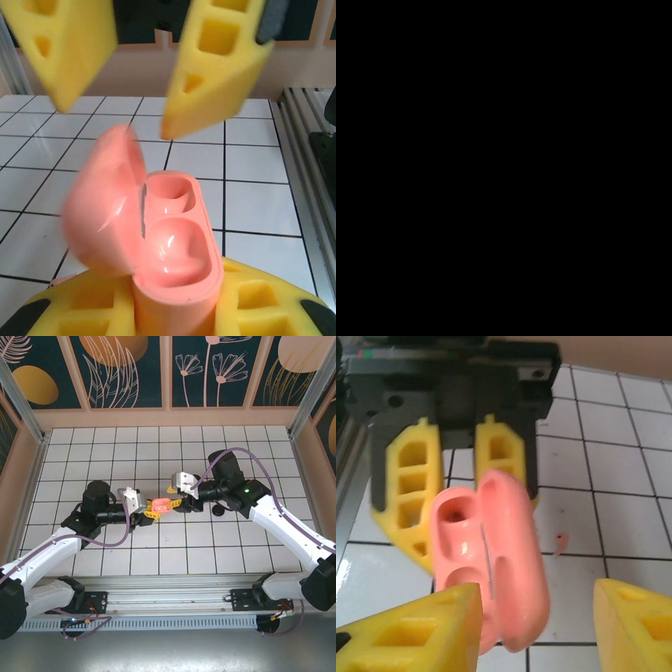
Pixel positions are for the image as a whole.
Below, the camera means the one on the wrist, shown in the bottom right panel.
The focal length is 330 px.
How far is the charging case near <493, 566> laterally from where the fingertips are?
Looks like 1.4 centimeters to the left.

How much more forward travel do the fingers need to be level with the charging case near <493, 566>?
1.9 centimeters.

